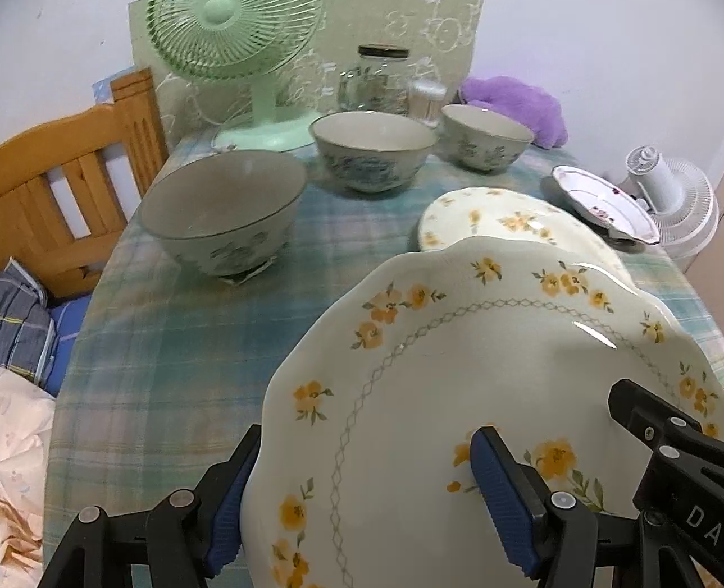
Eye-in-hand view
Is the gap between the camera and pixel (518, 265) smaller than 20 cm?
yes

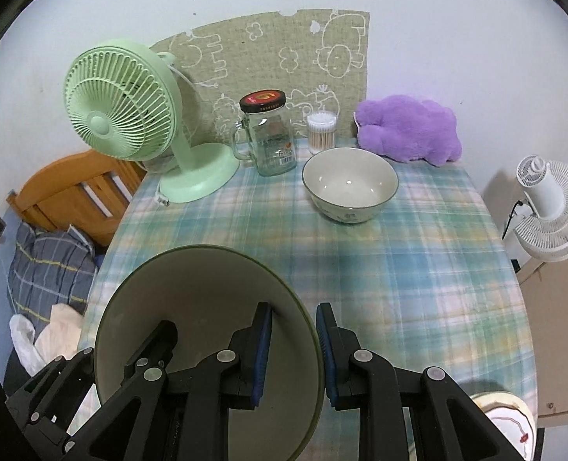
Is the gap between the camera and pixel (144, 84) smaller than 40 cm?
yes

